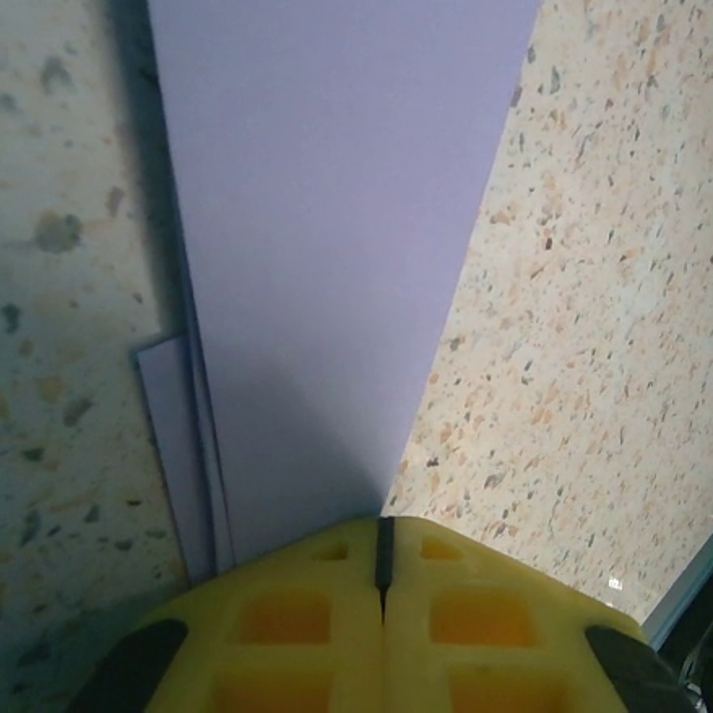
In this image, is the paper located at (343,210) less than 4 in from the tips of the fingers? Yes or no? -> Yes.
